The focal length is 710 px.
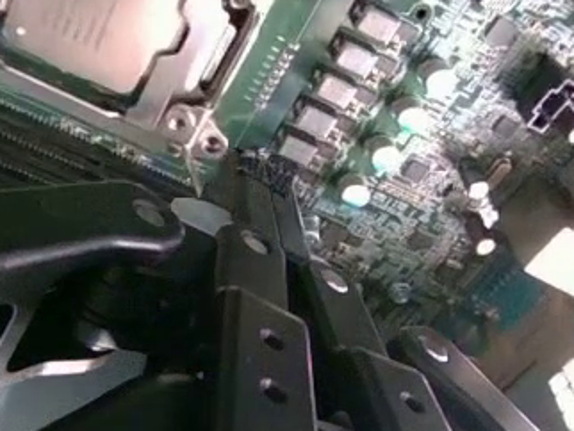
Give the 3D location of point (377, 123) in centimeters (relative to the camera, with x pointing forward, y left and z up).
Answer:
(21.1, -2.6, 2.7)

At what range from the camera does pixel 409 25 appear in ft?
0.634

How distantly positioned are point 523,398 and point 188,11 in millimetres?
152

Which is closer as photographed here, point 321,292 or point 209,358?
point 209,358

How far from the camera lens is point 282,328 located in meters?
0.097

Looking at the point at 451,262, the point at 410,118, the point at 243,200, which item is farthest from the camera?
the point at 451,262

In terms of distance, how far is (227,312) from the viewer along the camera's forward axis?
95 mm

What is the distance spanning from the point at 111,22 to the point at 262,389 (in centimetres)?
12.7

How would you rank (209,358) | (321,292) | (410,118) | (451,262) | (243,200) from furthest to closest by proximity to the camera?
(451,262) → (410,118) → (243,200) → (321,292) → (209,358)

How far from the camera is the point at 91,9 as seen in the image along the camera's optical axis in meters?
0.179

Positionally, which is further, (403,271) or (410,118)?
(403,271)

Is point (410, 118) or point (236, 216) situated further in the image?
point (410, 118)

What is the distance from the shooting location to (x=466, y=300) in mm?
250

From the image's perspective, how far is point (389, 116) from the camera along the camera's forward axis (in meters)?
0.210

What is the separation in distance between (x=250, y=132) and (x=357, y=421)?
129 millimetres

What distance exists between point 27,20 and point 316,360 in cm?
12.5

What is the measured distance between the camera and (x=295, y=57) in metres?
0.198

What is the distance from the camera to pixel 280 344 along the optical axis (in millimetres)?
94

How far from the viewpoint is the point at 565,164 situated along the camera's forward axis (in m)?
0.221

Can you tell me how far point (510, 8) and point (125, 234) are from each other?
5.31 inches

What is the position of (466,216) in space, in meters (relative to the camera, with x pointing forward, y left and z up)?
(0.231, -0.056, 0.000)

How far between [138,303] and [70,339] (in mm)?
12

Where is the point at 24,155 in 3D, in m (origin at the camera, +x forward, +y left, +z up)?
(0.209, 0.081, 0.018)
